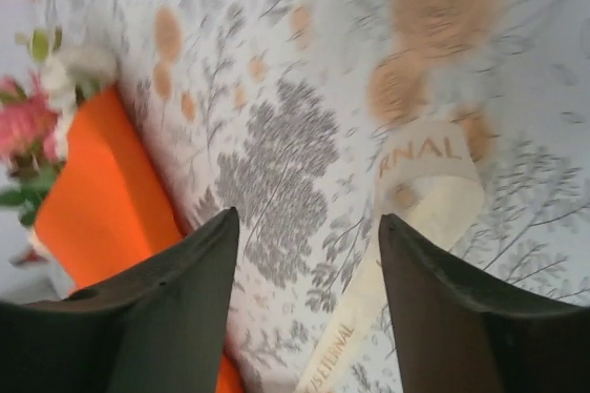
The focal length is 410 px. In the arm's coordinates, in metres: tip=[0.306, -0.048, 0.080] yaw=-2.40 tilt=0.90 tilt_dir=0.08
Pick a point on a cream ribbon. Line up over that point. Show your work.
Cream ribbon: at (426, 163)
Where the gripper would land: (406, 174)
Gap right in the image ≈ 0.011 m
Gap up in the image ≈ 0.009 m
Image right, in the arm's axes = (cos(yaw), sin(yaw)) = (cos(-2.40), sin(-2.40)) = (-0.737, -0.675)
Image up, in the arm's axes = (-sin(yaw), cos(yaw)) = (0.675, -0.737)
Move = gap right × image right + gap up × image up = 0.011 × (-0.737, -0.675) + 0.009 × (0.675, -0.737) = (-0.002, -0.014) m
New position = tip + move = (0.306, -0.048) + (-0.002, -0.014) = (0.304, -0.062) m
Length of the move = √((-0.002)² + (-0.014)²) = 0.014 m
Lined up before moving (within 0.02 m)? 0.014 < 0.02, so yes
